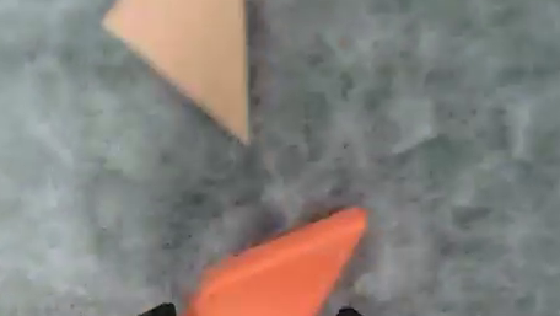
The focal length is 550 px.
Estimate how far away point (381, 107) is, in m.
0.110
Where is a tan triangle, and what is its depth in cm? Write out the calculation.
Pixel: (188, 20)
Edge pixels: (125, 42), (246, 40)
Size in the image = √((246 − 125)² + (42 − 40)²) = 121 px
Physical size ≈ 2.2 cm
Distance from the camera = focal length × physical size / size in the image = 550 × 2.2 / 121 = 10.0 cm
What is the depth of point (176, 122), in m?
0.112
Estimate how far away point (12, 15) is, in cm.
10.5
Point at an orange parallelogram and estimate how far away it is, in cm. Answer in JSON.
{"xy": [257, 310], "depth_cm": 11.5}
